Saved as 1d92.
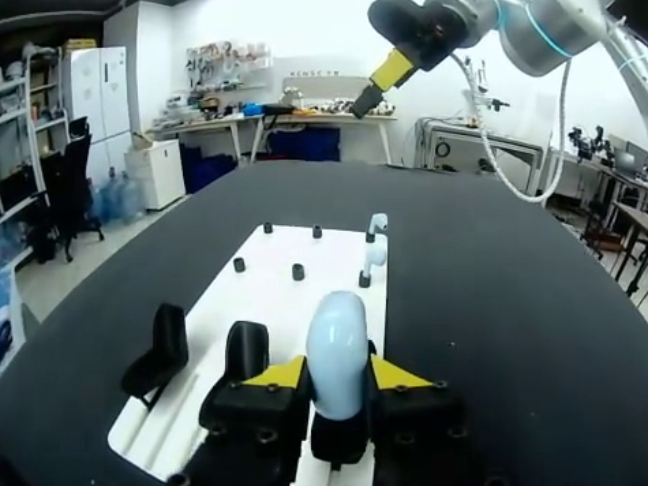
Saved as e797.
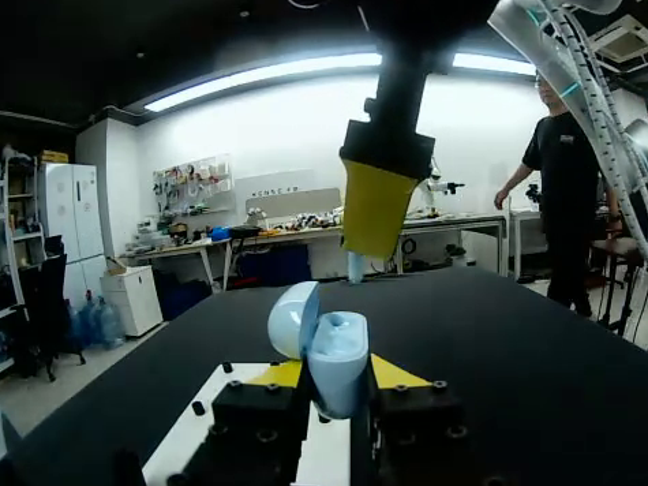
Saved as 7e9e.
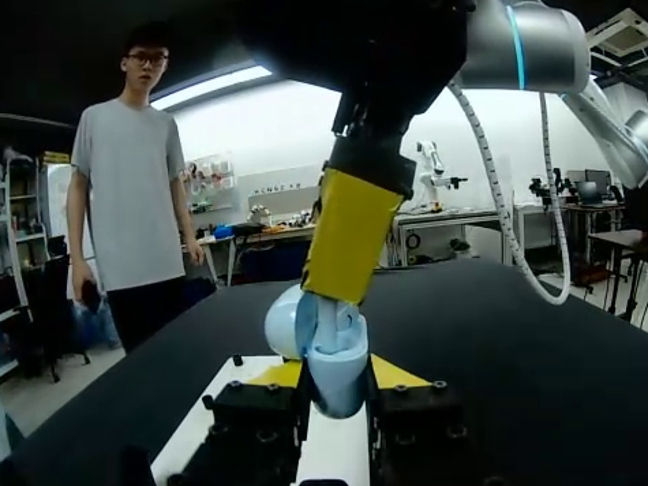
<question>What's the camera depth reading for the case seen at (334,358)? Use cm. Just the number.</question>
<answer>10.6</answer>
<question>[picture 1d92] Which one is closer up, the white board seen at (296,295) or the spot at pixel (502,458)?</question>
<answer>spot at pixel (502,458)</answer>
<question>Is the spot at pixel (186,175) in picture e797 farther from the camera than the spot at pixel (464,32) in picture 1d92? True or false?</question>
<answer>True</answer>
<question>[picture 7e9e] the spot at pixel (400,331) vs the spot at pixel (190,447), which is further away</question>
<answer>spot at pixel (400,331)</answer>
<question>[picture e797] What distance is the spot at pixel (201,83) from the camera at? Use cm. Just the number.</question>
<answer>255.8</answer>
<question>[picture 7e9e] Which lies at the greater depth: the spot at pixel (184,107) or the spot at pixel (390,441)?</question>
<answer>spot at pixel (184,107)</answer>
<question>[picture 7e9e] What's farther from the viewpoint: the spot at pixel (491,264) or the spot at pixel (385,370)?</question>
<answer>spot at pixel (491,264)</answer>
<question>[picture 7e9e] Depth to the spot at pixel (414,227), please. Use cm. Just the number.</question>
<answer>217.4</answer>
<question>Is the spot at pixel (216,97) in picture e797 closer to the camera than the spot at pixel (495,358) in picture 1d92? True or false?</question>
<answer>False</answer>
